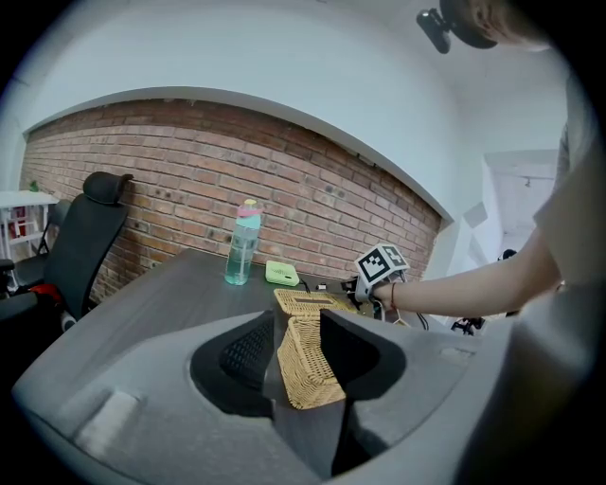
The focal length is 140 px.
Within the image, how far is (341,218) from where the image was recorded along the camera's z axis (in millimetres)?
732

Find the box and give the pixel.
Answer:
(305, 379)

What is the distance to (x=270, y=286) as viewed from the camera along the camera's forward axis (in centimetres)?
50.0

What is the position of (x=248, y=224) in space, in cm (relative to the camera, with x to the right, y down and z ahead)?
(-16.0, -5.0, 40.7)

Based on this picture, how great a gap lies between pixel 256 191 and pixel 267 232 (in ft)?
0.63

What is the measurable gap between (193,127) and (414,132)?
1.19 m

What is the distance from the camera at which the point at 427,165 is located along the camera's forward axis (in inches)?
26.23

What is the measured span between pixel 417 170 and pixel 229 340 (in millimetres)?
1025

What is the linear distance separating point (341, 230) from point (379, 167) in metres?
0.45

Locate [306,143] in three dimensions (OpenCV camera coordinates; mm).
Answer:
(18, -469, 609)

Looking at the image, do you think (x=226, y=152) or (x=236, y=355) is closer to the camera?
(x=236, y=355)

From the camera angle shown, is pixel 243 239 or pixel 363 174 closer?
pixel 243 239

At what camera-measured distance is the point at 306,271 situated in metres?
0.74

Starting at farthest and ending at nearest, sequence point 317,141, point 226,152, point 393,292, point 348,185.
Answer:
point 348,185 → point 317,141 → point 226,152 → point 393,292

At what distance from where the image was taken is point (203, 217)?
0.56 meters

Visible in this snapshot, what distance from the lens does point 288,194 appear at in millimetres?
640

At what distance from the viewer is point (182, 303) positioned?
0.26 m

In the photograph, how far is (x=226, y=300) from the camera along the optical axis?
0.34 m
